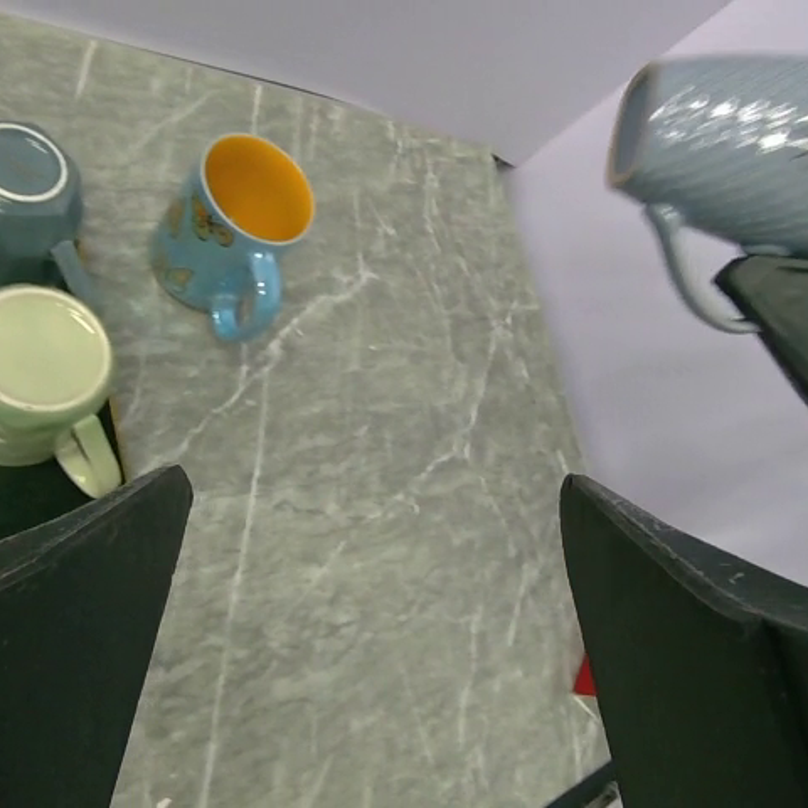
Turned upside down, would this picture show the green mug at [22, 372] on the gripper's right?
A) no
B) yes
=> B) yes
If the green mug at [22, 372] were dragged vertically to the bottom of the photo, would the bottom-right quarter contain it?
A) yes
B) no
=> B) no
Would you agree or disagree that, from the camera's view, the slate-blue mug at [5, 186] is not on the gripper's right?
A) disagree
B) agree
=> B) agree
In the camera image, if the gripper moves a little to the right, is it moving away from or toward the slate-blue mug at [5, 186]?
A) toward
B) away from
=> B) away from
